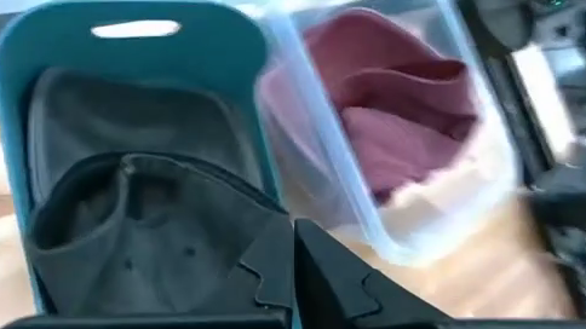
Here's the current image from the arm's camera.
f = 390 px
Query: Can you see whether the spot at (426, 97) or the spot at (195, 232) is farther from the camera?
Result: spot at (426, 97)
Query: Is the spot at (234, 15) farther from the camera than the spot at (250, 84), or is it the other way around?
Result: spot at (250, 84)
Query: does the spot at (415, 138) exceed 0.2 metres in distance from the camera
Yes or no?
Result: yes
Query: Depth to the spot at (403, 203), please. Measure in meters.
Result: 0.342
